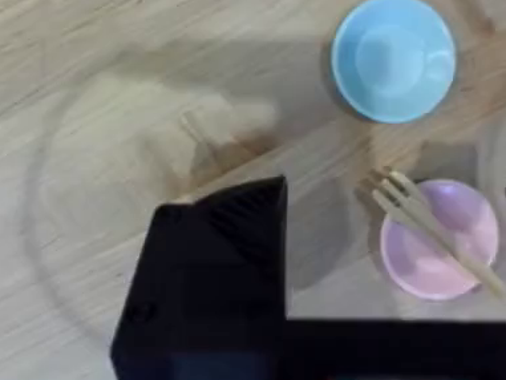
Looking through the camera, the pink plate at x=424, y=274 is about 32.1cm away.
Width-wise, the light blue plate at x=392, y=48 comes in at 7.9cm.
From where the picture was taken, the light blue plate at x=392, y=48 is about 31.1cm away.
